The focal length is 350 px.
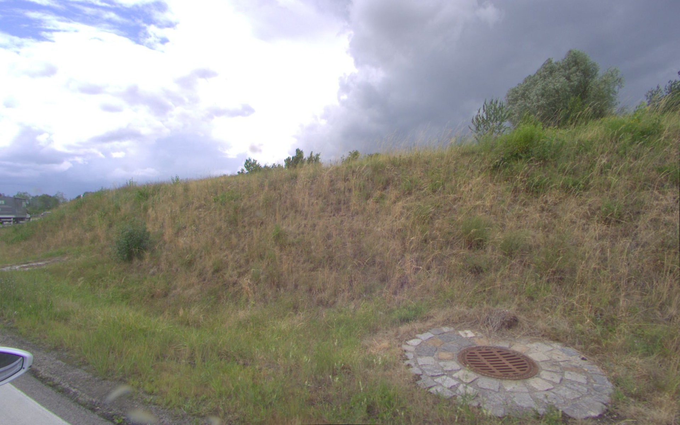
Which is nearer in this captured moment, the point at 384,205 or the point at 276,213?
the point at 384,205

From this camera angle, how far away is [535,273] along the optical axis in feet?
17.5

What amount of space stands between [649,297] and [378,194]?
18.4ft

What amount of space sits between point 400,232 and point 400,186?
6.18 feet

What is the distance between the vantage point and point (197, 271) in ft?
28.8

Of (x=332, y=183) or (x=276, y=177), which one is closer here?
(x=332, y=183)

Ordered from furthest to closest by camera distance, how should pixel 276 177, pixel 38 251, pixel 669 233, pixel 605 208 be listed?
pixel 38 251 > pixel 276 177 > pixel 605 208 > pixel 669 233

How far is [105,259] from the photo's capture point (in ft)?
36.3

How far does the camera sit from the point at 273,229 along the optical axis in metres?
9.28

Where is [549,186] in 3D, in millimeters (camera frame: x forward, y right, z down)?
(7084, 4259, -628)

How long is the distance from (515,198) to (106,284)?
1033 centimetres

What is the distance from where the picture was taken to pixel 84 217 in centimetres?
1676

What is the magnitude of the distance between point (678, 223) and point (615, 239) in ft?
2.98

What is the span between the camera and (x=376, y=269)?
669 centimetres

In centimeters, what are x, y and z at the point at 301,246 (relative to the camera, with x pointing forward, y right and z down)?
(805, -89, 62)

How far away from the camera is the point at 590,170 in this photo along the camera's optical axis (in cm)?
693

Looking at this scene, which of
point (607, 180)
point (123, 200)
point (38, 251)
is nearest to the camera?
point (607, 180)

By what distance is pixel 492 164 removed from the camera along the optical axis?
833cm

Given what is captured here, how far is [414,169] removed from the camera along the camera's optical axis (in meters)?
9.69

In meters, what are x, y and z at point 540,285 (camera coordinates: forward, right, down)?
(5.14, 2.96, 0.95)

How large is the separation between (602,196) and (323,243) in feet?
18.2

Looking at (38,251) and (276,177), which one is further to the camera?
(38,251)

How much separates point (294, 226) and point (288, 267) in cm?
171
